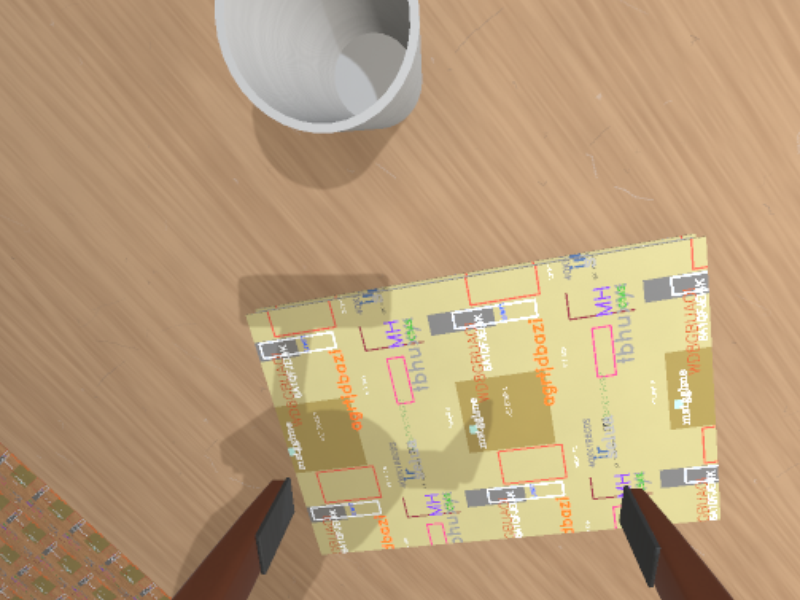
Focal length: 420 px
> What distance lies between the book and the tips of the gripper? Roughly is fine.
12 cm
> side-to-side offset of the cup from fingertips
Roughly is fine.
left: 6 cm
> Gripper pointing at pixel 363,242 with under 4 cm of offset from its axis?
no
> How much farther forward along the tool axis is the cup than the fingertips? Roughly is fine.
10 cm
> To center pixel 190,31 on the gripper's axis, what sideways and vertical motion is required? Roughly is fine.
left: 14 cm, then up: 16 cm
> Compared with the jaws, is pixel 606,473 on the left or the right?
right
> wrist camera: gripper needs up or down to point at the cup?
up
